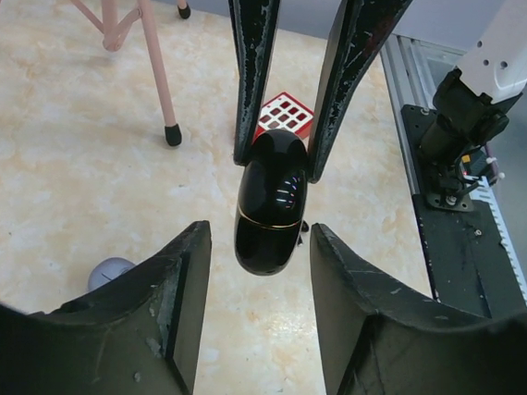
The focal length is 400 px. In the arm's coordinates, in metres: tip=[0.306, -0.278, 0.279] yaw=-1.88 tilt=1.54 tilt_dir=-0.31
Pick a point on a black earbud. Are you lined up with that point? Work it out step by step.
Black earbud: pixel (274, 186)
Going straight down, the gripper lands at: (257, 234)
Offset right in the picture ~ 0.001 m
Offset up in the picture ~ 0.001 m
Picture right, in the arm's axes = (cos(yaw), sin(yaw)) = (cos(-1.88), sin(-1.88)) = (-0.304, -0.953)
Picture up, in the arm's axes = (-sin(yaw), cos(yaw)) = (0.953, -0.304)
Move = offset right * picture right + offset up * picture up = 0.001 * (-0.304, -0.953) + 0.001 * (0.953, -0.304) = (0.001, -0.001) m
Goal = tip + move = (0.306, -0.278) + (0.001, -0.001) = (0.307, -0.279) m
Length of the move = sqrt(0.001**2 + (-0.001)**2) = 0.001 m
Lined up (within 0.02 m)? 0.001 < 0.02, so yes
